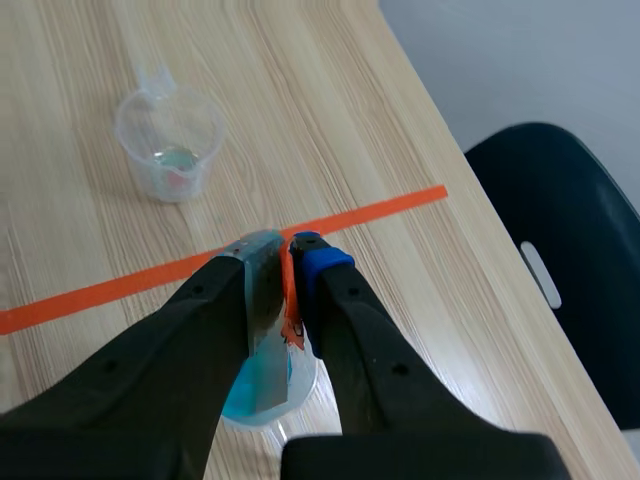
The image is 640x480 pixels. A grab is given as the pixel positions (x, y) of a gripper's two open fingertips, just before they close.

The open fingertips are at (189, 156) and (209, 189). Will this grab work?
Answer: Yes

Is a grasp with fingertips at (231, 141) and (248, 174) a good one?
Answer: No

